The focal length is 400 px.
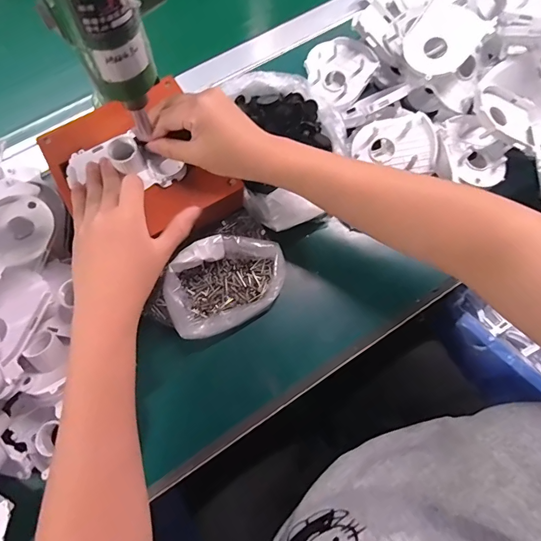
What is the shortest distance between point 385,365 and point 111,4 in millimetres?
509

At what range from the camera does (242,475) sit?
49.8cm

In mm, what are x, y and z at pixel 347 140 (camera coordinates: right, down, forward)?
(84, -144, 437)

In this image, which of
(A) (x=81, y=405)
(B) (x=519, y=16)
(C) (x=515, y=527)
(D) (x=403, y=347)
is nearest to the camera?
(C) (x=515, y=527)

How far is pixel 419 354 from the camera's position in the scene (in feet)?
1.81

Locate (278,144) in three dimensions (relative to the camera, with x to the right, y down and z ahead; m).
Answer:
(0.007, -0.111, 0.342)

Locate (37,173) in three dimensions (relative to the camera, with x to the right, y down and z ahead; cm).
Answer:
(-23.6, -9.9, 38.4)

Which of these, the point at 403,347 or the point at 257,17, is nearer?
the point at 403,347

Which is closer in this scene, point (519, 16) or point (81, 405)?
point (81, 405)

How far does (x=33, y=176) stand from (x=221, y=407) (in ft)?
0.96

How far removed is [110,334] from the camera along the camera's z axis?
0.29 metres

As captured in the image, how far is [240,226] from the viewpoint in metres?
0.41

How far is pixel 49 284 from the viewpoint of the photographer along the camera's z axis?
33.3 centimetres

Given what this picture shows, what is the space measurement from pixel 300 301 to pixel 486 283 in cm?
16.1

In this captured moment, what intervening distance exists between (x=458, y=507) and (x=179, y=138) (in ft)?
1.10

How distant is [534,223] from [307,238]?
0.20 m

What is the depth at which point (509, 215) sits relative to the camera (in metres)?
0.31

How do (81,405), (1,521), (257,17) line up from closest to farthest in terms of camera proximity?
(81,405) → (1,521) → (257,17)

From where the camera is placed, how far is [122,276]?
0.975ft

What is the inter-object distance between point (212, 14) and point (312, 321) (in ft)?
3.17

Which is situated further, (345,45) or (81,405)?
(345,45)

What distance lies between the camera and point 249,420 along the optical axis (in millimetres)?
367

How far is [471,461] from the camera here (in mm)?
273
